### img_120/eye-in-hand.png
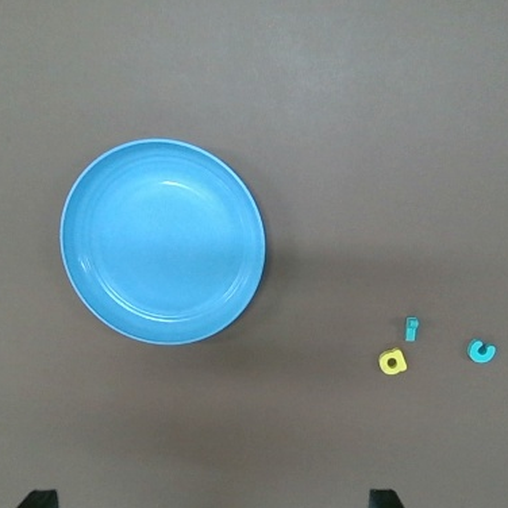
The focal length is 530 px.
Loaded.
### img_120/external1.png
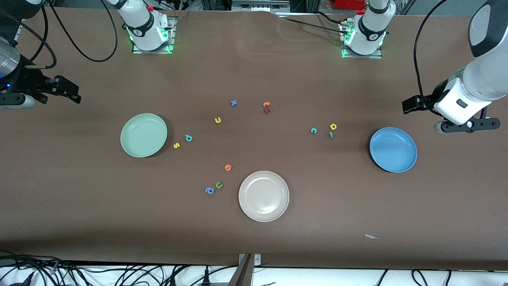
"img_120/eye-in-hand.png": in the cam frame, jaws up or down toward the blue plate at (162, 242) Head up to aim at the blue plate at (162, 242).
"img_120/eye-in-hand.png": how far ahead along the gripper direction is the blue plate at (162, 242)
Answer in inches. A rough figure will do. That'd be 14 inches.
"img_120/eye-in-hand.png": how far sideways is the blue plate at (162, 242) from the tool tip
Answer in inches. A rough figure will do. 3 inches to the left, approximately.
